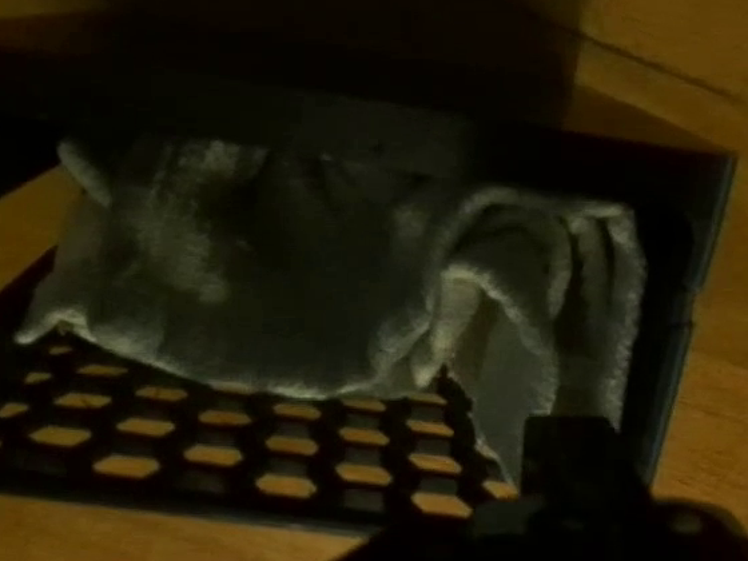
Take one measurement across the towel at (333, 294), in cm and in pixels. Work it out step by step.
Actual span ≈ 12.1 cm
Endpoints: (59, 240), (629, 354)
Span in the image = sqrt((629 - 59)^2 + (354 - 240)^2) = 581 px
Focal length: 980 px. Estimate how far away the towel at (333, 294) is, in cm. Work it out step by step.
Depth = focal length * actual span / span in the image = 980 * 12.1 / 581 = 20.4 cm
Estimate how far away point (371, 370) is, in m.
0.210
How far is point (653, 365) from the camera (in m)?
0.174
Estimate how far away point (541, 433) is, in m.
0.161
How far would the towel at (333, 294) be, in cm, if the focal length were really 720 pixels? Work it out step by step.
Depth = focal length * actual span / span in the image = 720 * 12.1 / 581 = 15.0 cm
